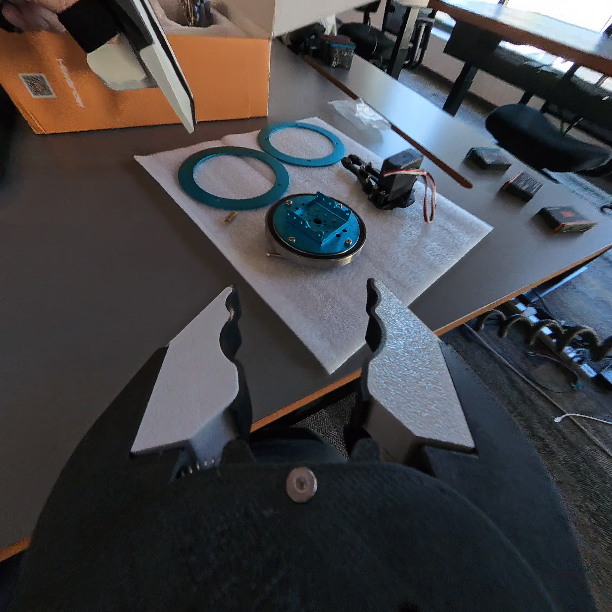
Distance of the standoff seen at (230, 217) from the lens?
0.244 m

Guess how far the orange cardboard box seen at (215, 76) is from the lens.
0.324 m

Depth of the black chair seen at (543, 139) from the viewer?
1.141 m

